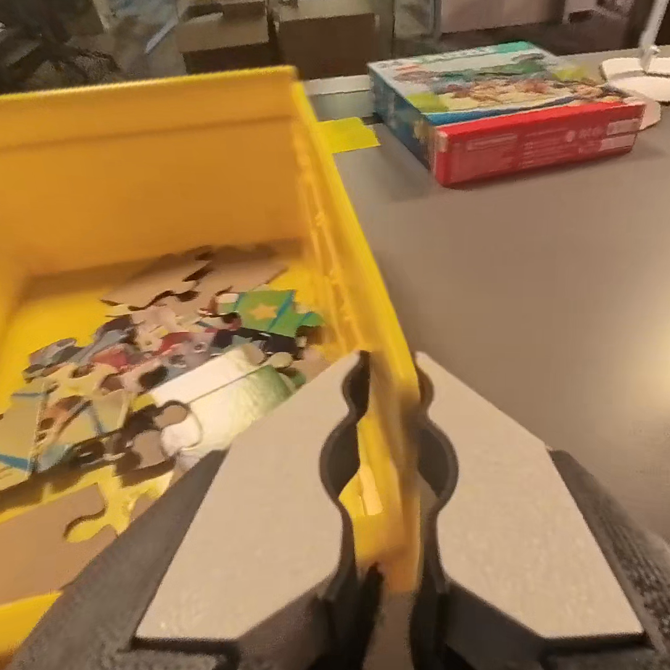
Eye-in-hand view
* **distance from camera to the surface at column 104, row 504:** 214mm
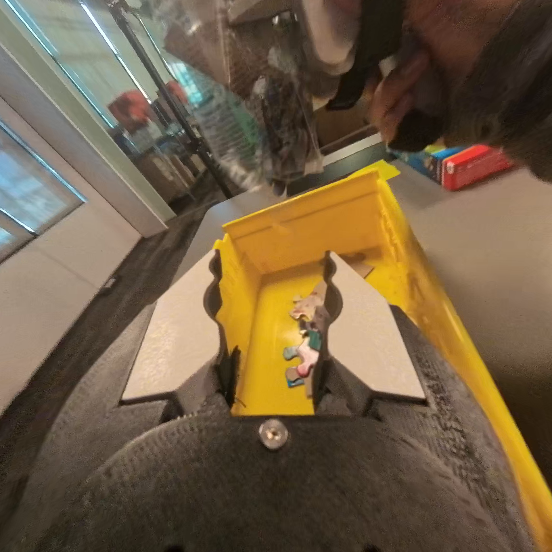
* **distance from camera to the surface at column 341, row 339:** 77mm
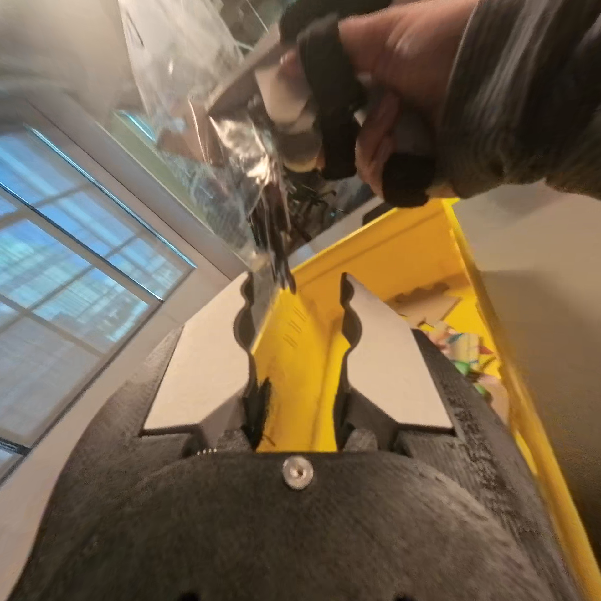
* **distance from camera to the surface at column 89, row 286:** 2392mm
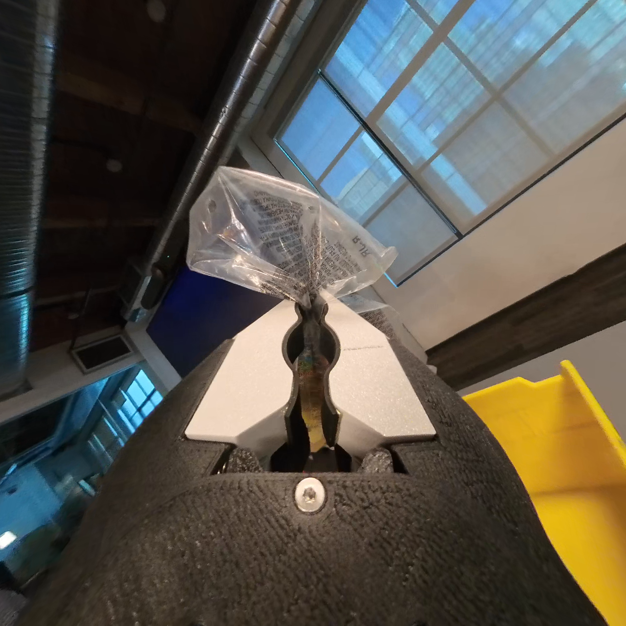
* **distance from camera to the surface at column 92, row 472:** 4994mm
